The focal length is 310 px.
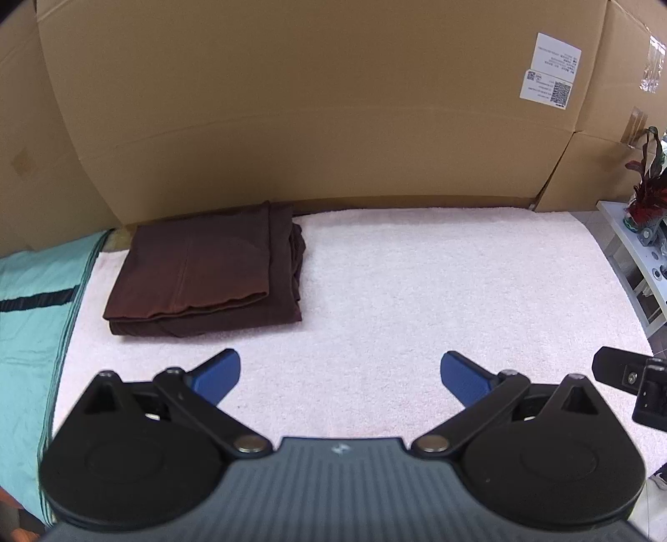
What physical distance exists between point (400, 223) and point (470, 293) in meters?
0.13

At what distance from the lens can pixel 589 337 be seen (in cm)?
28.0

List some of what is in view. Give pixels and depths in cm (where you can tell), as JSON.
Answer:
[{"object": "folded brown garment", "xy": [204, 271], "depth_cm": 30.3}, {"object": "teal cloth", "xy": [29, 313]}, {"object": "cardboard wall", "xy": [292, 104], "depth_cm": 27.6}]

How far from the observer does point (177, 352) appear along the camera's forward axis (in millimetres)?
288

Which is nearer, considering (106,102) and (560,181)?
(106,102)

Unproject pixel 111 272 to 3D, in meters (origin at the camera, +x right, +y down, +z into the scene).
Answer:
(-0.334, -0.009, 0.357)

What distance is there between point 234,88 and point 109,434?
0.999 feet

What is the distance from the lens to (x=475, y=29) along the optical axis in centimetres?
20.7

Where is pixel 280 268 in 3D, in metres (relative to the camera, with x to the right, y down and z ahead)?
(-0.063, -0.010, 0.307)

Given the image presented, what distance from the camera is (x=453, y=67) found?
245mm

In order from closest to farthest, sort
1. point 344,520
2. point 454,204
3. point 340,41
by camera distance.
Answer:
1. point 344,520
2. point 340,41
3. point 454,204

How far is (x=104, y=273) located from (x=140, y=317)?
0.557 feet

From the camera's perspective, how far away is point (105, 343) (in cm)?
29.1

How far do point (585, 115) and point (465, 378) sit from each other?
40.3 centimetres

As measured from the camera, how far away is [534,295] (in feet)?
1.05

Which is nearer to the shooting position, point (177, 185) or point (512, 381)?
point (512, 381)

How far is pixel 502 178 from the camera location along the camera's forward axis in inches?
14.75

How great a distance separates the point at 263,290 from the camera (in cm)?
27.8
